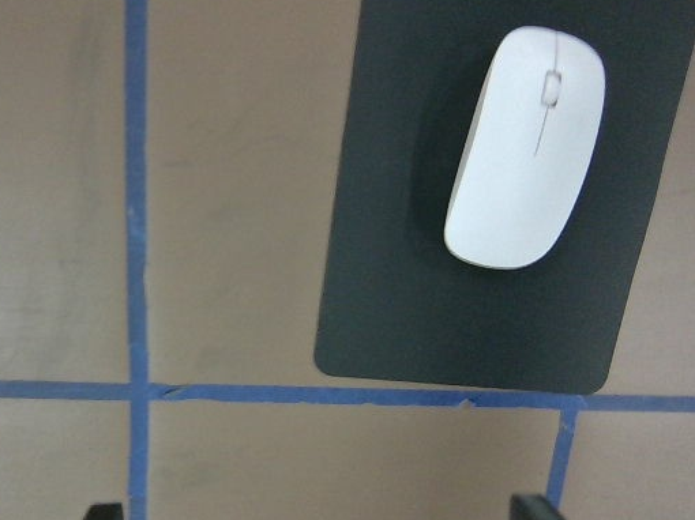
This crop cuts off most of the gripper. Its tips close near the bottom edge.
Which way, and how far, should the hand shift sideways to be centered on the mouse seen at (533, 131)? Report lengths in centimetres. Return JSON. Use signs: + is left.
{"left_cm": -11.2}
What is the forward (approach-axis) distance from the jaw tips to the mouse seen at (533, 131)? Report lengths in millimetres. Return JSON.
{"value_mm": 145}
